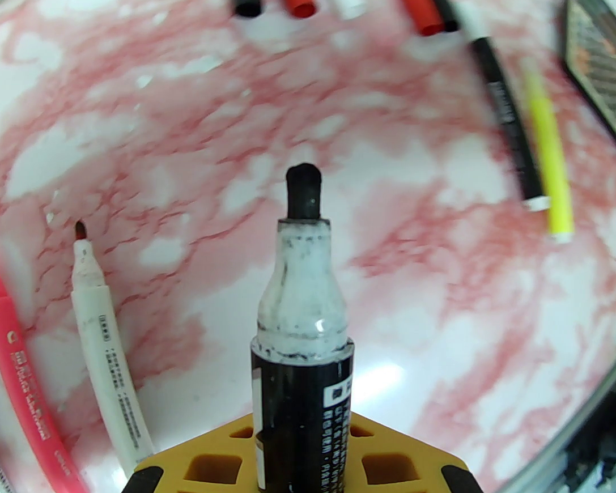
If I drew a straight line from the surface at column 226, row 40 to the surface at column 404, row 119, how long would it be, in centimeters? 9.5 centimeters
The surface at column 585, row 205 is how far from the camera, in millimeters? 233 millimeters
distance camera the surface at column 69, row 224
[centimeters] 12.9 centimeters
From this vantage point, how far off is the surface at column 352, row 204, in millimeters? 167 millimeters
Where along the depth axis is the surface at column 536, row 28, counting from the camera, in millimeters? 243 millimeters
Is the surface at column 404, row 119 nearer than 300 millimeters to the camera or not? Yes
